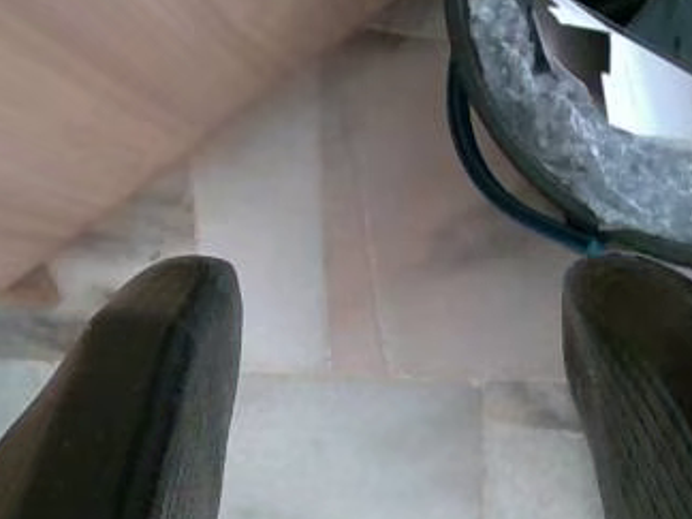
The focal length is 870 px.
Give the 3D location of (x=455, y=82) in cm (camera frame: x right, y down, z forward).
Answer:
(6.3, -10.2, 50.1)

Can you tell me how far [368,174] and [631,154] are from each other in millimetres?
344

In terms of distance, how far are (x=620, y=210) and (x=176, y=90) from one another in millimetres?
317

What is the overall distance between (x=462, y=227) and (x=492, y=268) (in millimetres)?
41

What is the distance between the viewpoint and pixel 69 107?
52.6cm

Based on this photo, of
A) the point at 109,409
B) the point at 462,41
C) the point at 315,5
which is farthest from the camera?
the point at 315,5

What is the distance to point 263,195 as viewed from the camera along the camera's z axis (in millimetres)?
754

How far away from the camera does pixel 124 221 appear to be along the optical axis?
781 mm

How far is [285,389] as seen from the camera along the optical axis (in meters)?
0.729

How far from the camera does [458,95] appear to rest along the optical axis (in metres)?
0.502

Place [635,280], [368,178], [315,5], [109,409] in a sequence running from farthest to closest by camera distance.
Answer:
1. [368,178]
2. [315,5]
3. [635,280]
4. [109,409]

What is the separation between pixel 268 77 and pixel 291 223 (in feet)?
0.445

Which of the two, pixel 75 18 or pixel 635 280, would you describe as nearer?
pixel 635 280

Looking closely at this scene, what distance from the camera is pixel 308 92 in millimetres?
756

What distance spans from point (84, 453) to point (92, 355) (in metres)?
0.012

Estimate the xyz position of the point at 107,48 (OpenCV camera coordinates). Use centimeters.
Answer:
(-13.6, -12.0, 49.1)

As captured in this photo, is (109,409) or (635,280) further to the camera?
(635,280)

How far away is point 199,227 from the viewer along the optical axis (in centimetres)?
76.3

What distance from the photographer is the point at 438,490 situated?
0.692 metres

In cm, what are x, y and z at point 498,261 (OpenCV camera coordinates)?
(12.2, 0.2, 70.6)

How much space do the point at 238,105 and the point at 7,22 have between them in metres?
0.270

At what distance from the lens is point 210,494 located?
8.6 centimetres

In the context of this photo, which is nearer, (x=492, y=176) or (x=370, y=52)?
(x=492, y=176)
